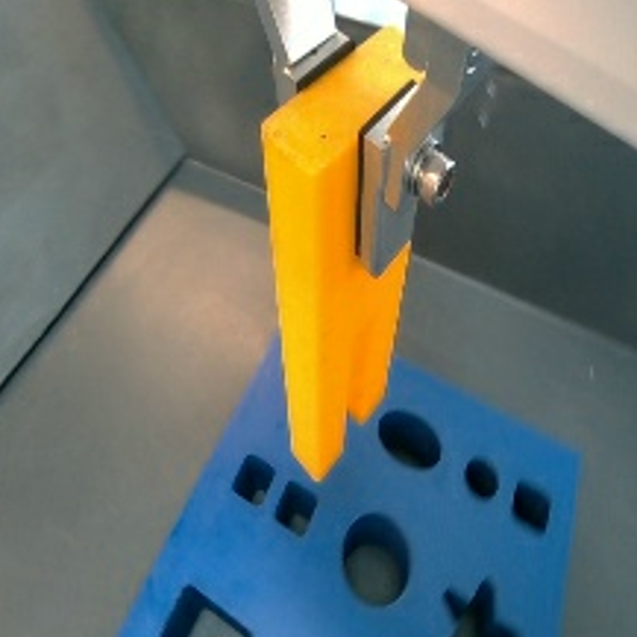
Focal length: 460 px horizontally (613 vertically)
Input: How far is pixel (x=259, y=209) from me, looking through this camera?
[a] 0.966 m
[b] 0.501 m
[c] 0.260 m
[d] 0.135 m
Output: [b]
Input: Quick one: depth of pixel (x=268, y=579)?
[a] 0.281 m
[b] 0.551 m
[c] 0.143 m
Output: [a]
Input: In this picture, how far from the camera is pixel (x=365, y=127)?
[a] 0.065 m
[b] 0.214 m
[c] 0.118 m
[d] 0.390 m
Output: [c]
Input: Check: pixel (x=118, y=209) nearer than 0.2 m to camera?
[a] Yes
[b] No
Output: [b]
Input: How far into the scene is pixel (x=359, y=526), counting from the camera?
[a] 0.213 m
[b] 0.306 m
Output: [b]
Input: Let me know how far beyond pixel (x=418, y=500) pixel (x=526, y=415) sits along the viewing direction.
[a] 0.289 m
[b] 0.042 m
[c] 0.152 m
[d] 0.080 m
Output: [d]
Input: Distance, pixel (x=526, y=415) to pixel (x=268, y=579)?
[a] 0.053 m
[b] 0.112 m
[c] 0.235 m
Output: [c]
